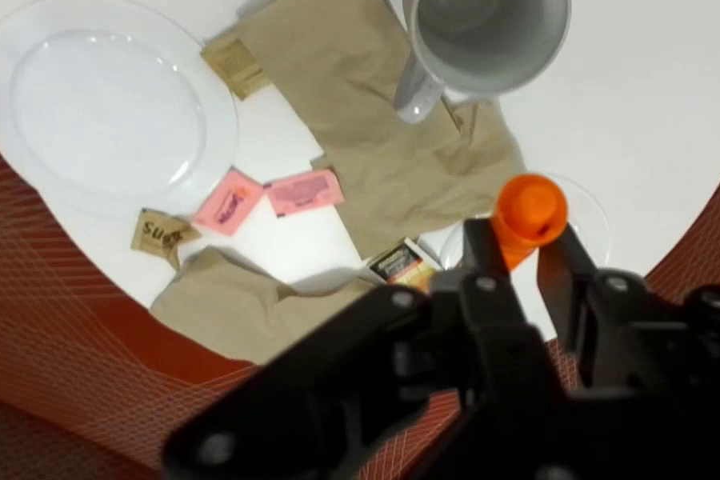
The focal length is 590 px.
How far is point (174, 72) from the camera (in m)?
0.437
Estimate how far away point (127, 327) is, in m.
0.884
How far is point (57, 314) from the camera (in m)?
0.860
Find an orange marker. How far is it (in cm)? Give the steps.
Pixel: (530, 210)
Opposite edges: (496, 235), (560, 189)
Apparent size = sqrt((560 - 496)^2 + (235 - 189)^2) = 79 px
True size: about 2.1 cm
Depth = focal length * true size / apparent size = 590 * 2.1 / 79 = 15.7 cm
